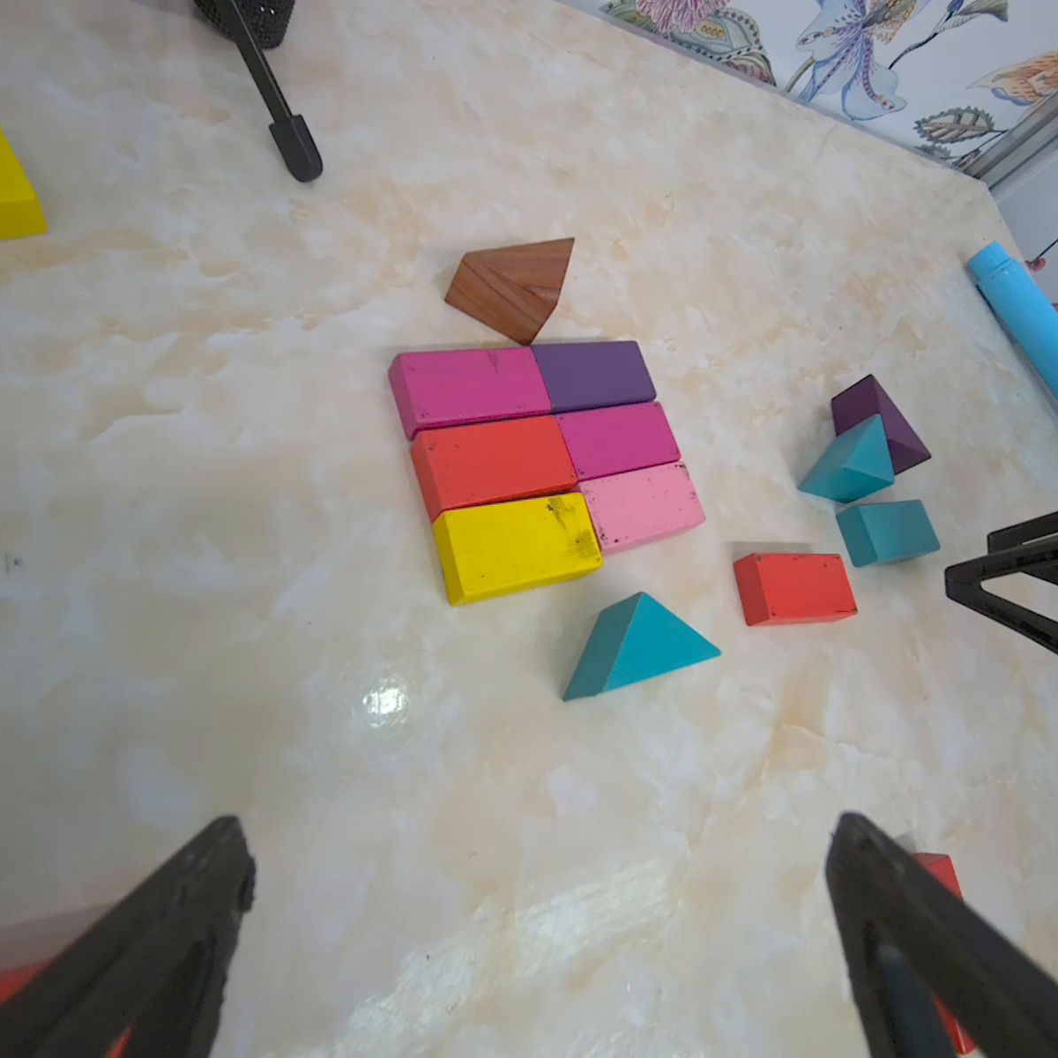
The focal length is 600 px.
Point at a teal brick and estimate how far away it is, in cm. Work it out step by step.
Position in the image: (847, 475)
Endpoints: (807, 492), (888, 446)
Apparent span = √((888 - 807)² + (492 - 446)²) = 93 px
True span ≈ 4.8 cm
Depth = focal length × true span / apparent span = 600 × 4.8 / 93 = 31.0 cm
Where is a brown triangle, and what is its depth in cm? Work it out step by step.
Position in the image: (507, 284)
Endpoints: (467, 254), (559, 296)
Apparent span = √((559 - 467)² + (296 - 254)²) = 101 px
True span ≈ 4.0 cm
Depth = focal length × true span / apparent span = 600 × 4.0 / 101 = 23.8 cm
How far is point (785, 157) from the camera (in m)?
0.452
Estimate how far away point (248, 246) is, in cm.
22.7
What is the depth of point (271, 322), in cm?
22.0
